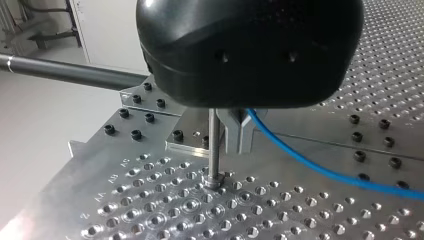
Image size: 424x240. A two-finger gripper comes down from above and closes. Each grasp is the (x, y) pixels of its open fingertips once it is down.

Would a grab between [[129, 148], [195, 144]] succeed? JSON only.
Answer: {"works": false, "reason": "misses"}

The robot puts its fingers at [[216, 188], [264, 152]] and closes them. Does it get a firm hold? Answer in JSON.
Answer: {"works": false, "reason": "misses"}

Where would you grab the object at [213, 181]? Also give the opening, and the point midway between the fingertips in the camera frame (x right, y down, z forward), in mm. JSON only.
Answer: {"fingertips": [[201, 150], [227, 153]], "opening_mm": 20, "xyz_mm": [0, 19, 233]}

